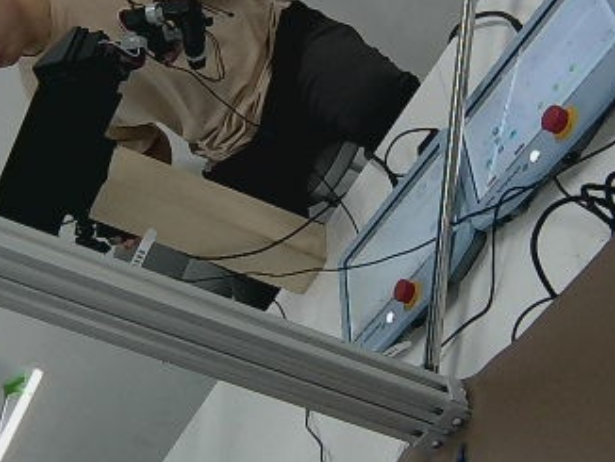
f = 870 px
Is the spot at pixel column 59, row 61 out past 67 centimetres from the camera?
yes
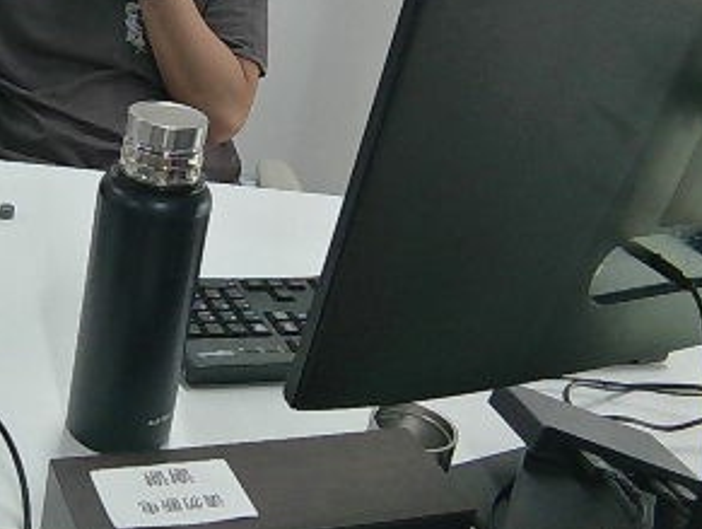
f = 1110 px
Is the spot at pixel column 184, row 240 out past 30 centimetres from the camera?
yes
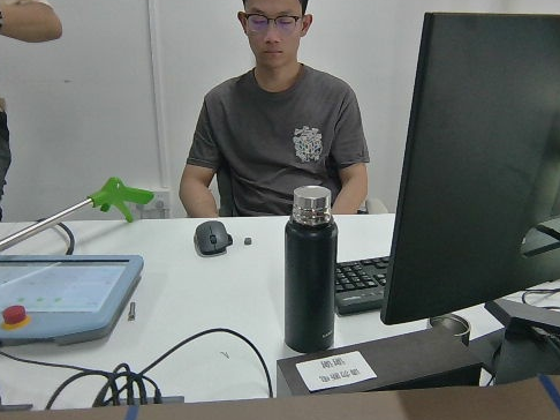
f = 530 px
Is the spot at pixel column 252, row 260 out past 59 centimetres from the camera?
yes
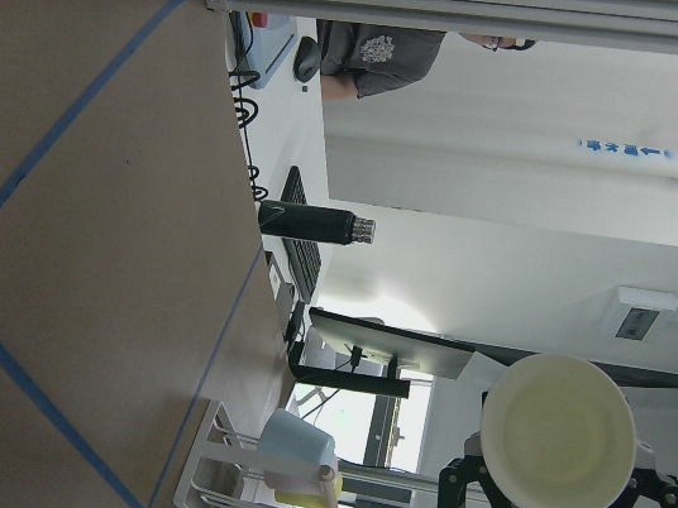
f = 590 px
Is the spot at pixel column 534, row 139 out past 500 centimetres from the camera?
no
